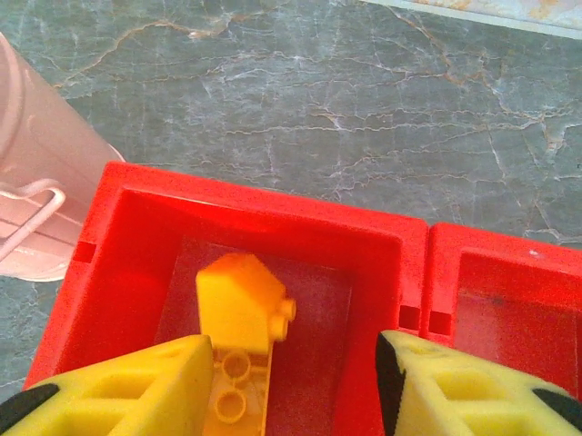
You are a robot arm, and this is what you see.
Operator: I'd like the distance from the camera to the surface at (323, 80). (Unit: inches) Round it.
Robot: Around 9 in.
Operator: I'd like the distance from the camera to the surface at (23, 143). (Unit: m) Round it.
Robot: Roughly 0.12 m from the viewpoint.
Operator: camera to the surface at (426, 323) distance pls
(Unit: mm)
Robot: It's about 116 mm away.
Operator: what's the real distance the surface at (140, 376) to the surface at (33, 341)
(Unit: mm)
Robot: Just about 160 mm.
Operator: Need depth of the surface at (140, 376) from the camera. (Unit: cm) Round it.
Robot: I'd estimate 7 cm.
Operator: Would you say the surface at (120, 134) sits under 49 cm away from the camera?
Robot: yes
